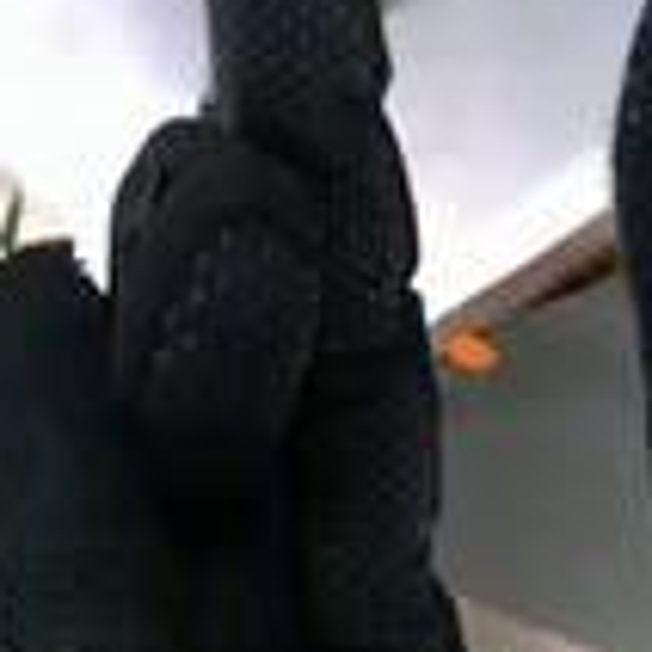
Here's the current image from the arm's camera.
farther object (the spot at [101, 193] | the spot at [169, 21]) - the spot at [101, 193]
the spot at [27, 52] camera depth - 0.150 m
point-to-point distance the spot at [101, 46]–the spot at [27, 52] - 0.018 m
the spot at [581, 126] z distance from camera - 0.155 m
